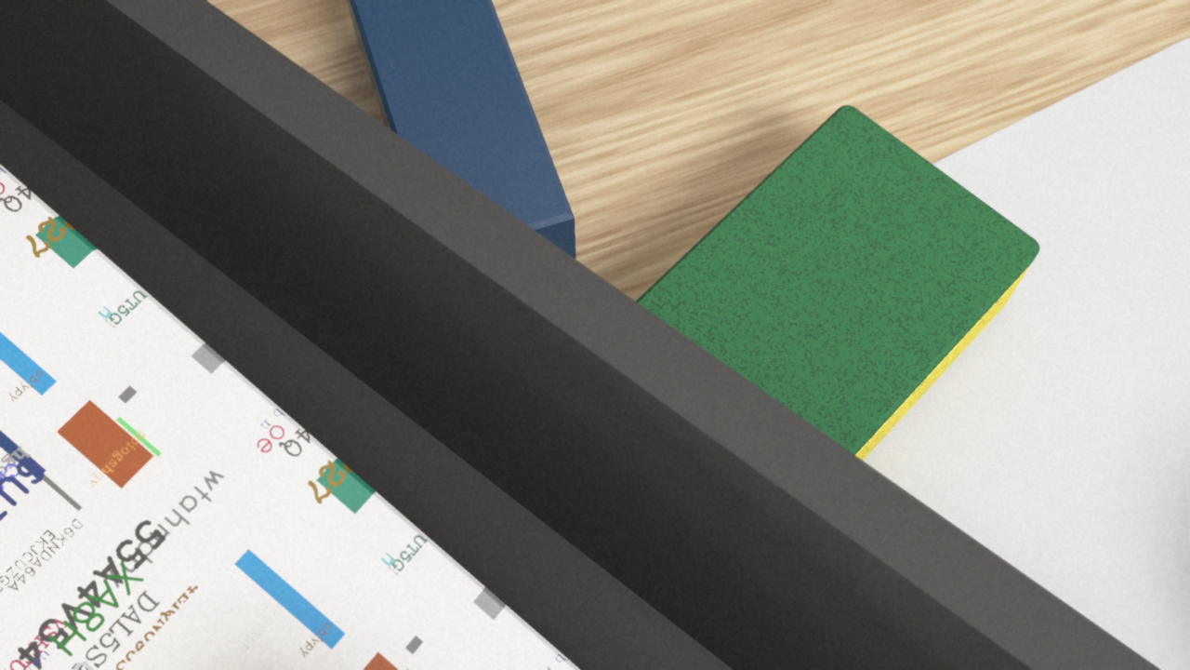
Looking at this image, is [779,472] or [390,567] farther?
[390,567]

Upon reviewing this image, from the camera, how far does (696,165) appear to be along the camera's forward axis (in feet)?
1.133

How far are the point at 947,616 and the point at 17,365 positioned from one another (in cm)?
14.9

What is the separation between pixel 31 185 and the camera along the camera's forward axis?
339 mm

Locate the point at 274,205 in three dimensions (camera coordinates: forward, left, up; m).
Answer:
(0.245, 0.061, 0.025)

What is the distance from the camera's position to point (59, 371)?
210 mm

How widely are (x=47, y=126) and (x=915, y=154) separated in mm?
221

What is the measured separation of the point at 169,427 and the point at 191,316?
11.8 cm

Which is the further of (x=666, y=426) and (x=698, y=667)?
(x=698, y=667)

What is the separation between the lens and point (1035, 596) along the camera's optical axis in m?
0.174

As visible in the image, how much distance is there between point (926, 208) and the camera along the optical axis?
0.999 ft

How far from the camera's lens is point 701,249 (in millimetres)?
300

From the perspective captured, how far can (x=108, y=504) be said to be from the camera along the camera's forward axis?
0.206 meters

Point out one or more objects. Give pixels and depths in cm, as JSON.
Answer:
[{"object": "sponge", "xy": [846, 279], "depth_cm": 29.7}]

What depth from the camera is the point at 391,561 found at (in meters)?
0.212

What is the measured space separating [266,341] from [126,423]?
111 millimetres

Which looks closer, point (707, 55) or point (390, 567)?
point (390, 567)

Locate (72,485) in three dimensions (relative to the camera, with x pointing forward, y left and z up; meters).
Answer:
(0.205, 0.083, -0.024)
